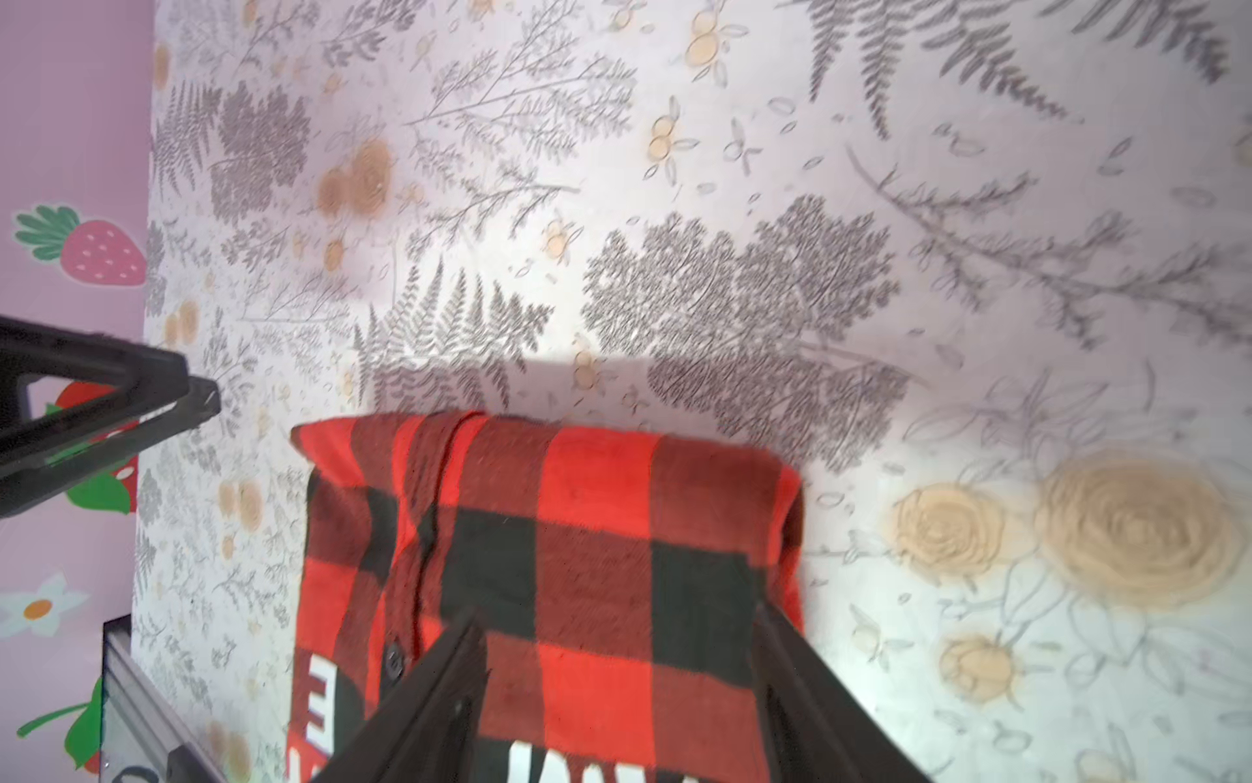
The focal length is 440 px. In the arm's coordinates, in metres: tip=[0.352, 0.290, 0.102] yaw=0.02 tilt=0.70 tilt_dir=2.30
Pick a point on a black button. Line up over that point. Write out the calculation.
Black button: pixel (393, 659)
Where the gripper would land: (686, 563)
Offset right in the image ≈ -0.125 m
Offset up in the image ≈ -0.054 m
Image right, in the arm's axes = (cos(yaw), sin(yaw)) = (cos(0.02), sin(0.02)) = (1.000, 0.020)
Image up, in the arm's axes = (-sin(yaw), cos(yaw)) = (-0.020, 1.000)
Move = offset right × image right + offset up × image up = -0.125 × (1.000, 0.020) + (-0.054) × (-0.020, 1.000) = (-0.124, -0.057) m
Goal = tip + move = (0.352, 0.290) + (-0.124, -0.057) = (0.228, 0.233) m
Length of the move = √((-0.124)² + (-0.057)²) = 0.136 m
Lined up already (within 0.02 m)? 0.136 ≥ 0.02, so no
